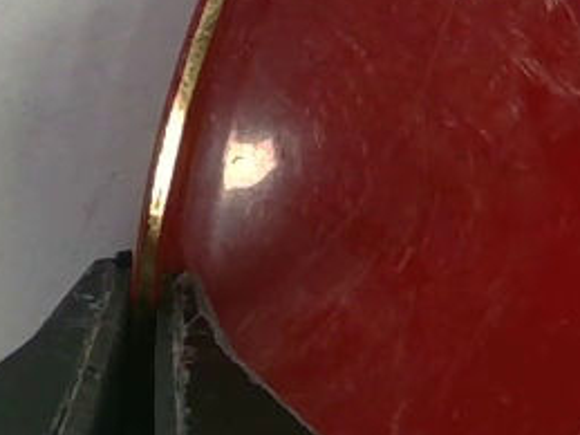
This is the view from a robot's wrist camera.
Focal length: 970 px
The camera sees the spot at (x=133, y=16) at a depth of 14 cm.
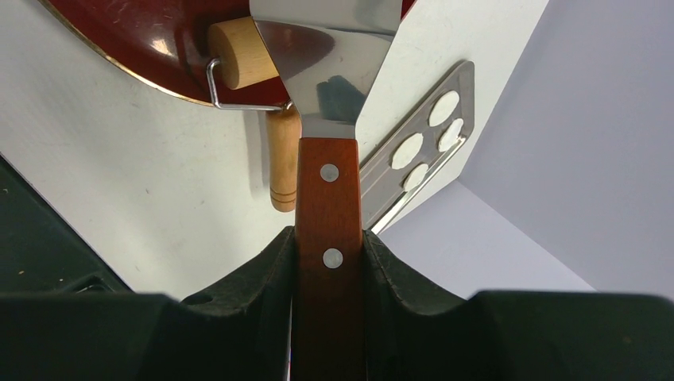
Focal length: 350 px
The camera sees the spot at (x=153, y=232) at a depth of 31 cm.
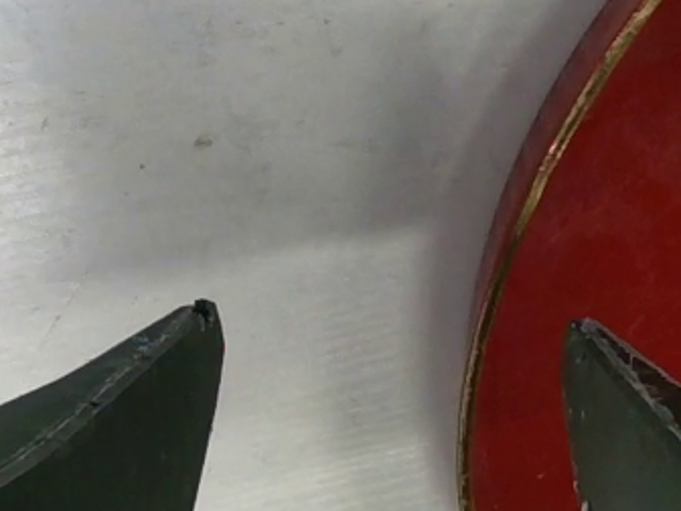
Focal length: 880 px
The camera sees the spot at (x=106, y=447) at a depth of 10 cm.
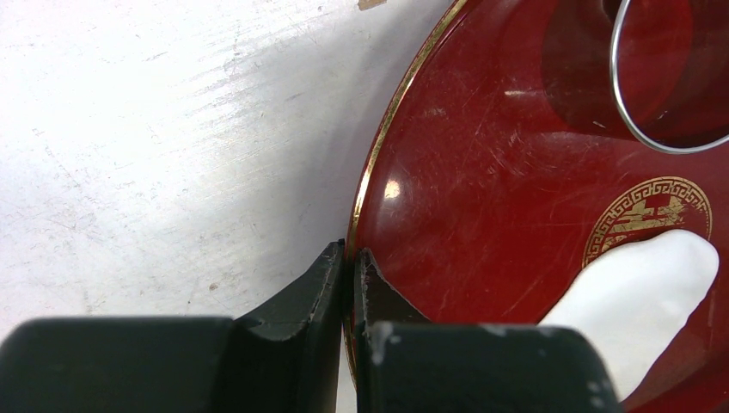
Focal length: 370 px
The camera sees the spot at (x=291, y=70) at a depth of 13 cm.
